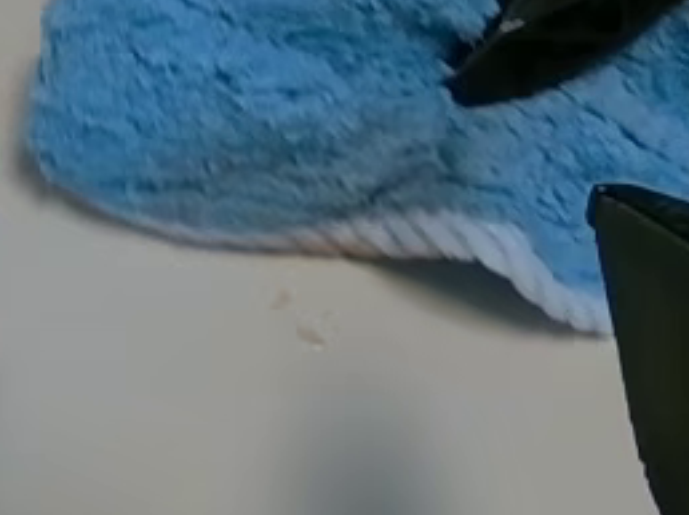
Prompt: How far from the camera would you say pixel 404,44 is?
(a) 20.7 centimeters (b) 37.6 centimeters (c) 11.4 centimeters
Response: a

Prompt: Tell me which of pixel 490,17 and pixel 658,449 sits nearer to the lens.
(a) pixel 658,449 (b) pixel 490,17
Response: a

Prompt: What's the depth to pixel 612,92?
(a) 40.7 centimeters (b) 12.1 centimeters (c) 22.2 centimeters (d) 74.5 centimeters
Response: c

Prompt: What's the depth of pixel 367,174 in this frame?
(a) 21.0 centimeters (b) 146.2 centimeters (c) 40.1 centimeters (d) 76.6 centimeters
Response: a

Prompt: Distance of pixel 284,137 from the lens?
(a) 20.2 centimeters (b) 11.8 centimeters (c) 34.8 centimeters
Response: a

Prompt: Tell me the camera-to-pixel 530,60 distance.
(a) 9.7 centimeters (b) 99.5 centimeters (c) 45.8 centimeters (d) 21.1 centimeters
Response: d

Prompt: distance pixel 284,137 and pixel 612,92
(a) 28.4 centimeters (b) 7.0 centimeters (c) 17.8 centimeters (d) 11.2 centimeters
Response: b

